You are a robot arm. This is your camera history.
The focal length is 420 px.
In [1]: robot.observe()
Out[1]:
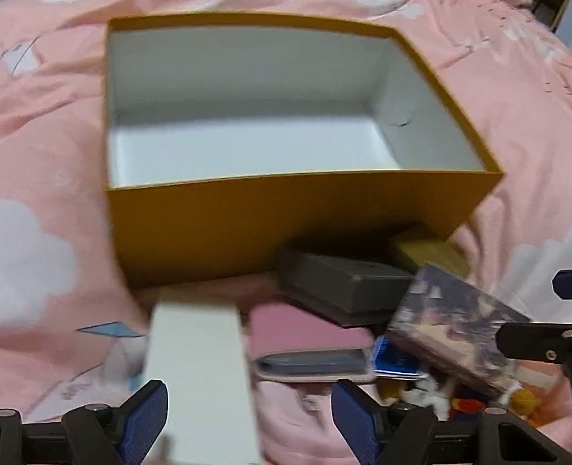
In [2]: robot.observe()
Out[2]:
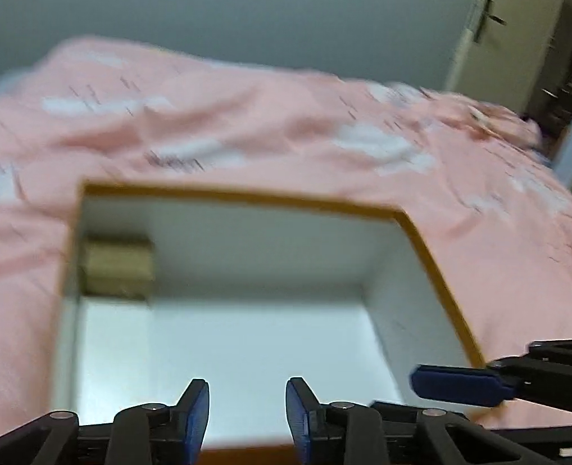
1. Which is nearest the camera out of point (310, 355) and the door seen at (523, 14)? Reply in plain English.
Pretty sure it's point (310, 355).
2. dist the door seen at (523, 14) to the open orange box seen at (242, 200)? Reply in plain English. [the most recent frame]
Approximately 2.108 m.
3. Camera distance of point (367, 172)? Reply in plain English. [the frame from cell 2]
0.644 m.
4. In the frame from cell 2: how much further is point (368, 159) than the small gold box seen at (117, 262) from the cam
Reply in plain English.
Point (368, 159) sits 0.339 m further back.
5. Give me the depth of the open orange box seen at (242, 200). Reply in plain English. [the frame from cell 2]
The camera is 0.339 m from the open orange box seen at (242, 200).
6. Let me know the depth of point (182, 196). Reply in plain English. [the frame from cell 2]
0.327 m.
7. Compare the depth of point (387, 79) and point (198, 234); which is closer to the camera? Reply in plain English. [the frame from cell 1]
That would be point (198, 234).
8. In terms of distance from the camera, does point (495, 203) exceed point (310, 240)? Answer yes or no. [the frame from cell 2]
Yes.
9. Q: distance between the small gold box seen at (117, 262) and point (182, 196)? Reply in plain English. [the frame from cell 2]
Just about 0.074 m.
